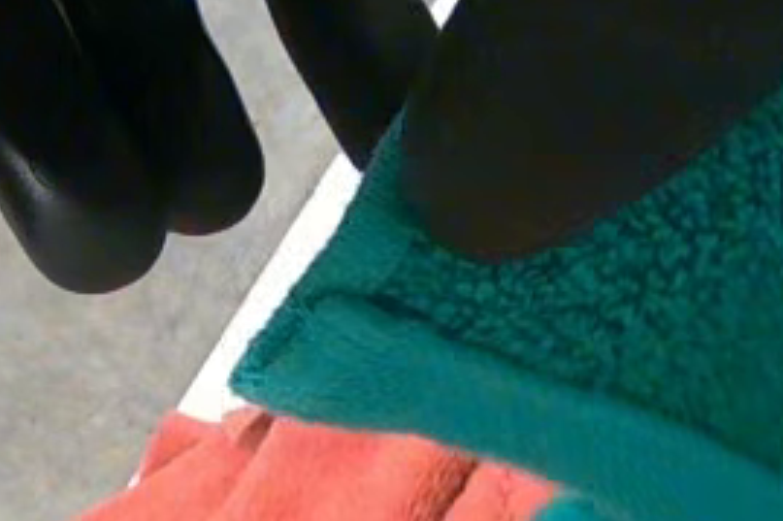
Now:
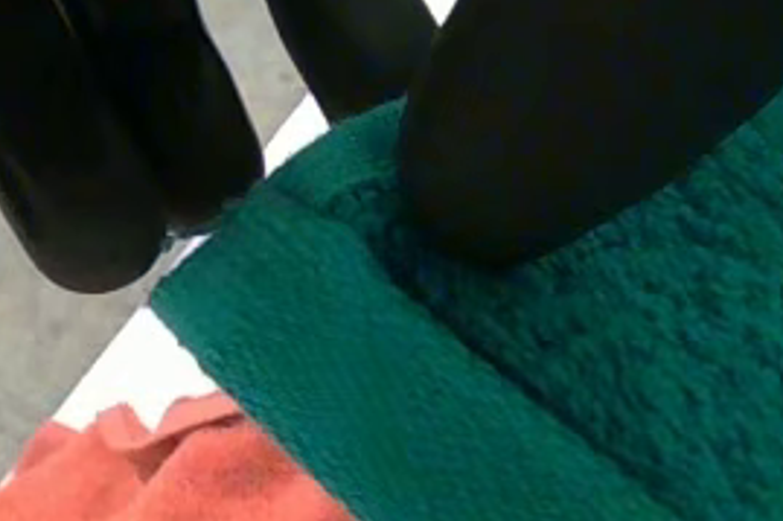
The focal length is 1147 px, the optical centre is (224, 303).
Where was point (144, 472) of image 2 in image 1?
[248, 459]
